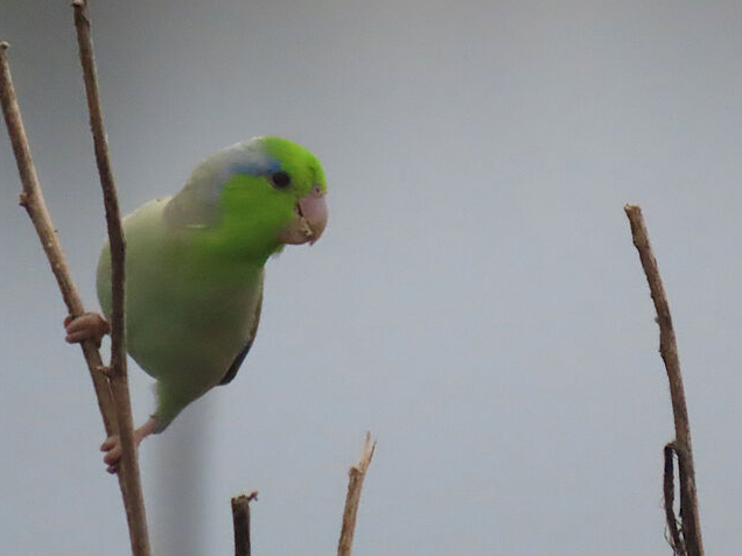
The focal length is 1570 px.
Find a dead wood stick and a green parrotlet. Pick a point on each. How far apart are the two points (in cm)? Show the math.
Dead wood stick: pixel (18, 152), depth: about 42.8 cm
Green parrotlet: pixel (205, 271), depth: about 47.9 cm
Gap across the image: about 5.3 cm
Depth gap = 47.9 - 42.8 = 5.1 cm
Total distance = sqrt(gap across the image^2 + depth gap^2) = sqrt(5.3^2 + 5.1^2) = 7.4 cm
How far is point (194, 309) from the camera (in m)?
0.480
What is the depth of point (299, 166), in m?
0.479
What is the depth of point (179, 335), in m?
0.484
